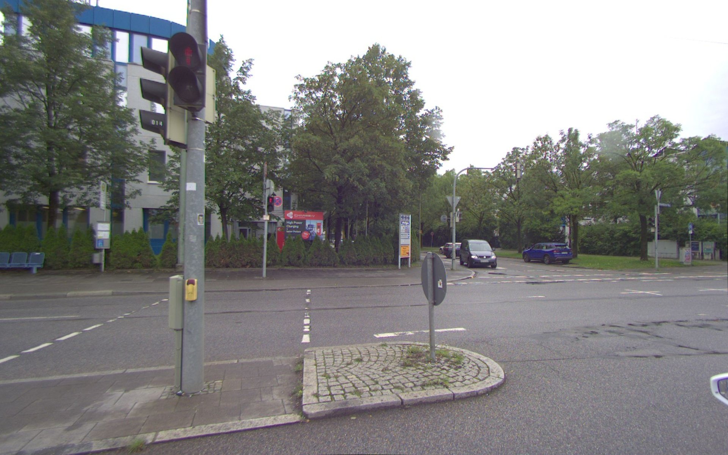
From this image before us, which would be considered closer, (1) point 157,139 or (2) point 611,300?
(1) point 157,139

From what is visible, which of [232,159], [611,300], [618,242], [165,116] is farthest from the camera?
[618,242]

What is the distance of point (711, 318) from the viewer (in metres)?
7.16

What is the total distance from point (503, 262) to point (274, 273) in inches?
684

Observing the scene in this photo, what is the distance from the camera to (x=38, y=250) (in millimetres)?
14603

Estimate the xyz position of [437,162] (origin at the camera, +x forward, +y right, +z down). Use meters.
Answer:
(25.32, 4.82, -4.38)

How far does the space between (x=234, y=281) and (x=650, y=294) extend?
522 inches

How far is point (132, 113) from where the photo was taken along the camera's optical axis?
337 cm

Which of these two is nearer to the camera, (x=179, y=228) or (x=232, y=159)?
(x=179, y=228)

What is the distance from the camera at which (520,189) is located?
38.9 metres

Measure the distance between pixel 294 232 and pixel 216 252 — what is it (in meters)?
3.65

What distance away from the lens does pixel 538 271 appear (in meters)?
19.3

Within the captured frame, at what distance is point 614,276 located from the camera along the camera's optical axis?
16324 mm

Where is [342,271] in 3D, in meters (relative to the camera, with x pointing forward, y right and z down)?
(16.39, -1.05, 1.74)

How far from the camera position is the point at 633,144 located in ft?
85.2

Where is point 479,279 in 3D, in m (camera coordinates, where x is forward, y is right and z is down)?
(15.25, 4.61, 1.93)

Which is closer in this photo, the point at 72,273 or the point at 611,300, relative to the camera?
the point at 611,300

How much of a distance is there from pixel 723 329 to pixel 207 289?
12.1 m

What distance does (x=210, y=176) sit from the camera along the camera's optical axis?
56.1ft

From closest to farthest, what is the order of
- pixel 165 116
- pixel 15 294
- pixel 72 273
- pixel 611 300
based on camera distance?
pixel 165 116 → pixel 611 300 → pixel 15 294 → pixel 72 273

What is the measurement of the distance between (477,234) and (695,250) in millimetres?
32807

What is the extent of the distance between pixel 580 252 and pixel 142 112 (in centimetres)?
4029

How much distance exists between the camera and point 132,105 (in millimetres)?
3315
